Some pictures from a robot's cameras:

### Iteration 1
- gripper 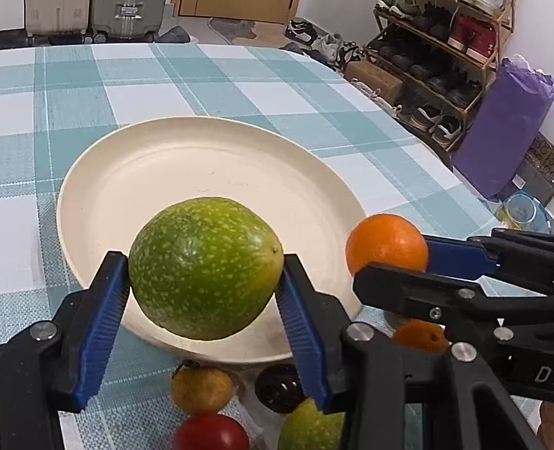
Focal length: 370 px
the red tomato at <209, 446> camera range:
13 centimeters.
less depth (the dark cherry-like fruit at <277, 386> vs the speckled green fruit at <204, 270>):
The speckled green fruit.

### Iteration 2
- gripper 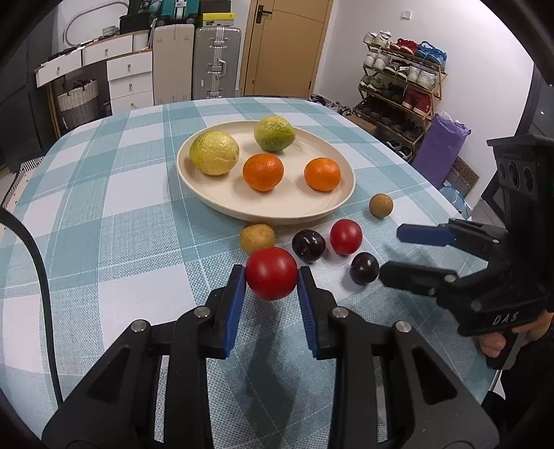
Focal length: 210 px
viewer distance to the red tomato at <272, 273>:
11 centimeters.
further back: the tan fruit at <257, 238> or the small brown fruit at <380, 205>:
The small brown fruit.
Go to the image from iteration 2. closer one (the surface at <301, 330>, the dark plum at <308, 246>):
The surface at <301, 330>.
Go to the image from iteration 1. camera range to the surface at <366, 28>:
241 centimeters.
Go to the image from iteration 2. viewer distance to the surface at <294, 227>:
19 centimeters.
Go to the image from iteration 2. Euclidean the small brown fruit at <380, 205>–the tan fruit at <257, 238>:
14 centimeters.
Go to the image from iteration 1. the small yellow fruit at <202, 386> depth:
14 centimeters.
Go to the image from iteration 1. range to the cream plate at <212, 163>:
27 centimeters.
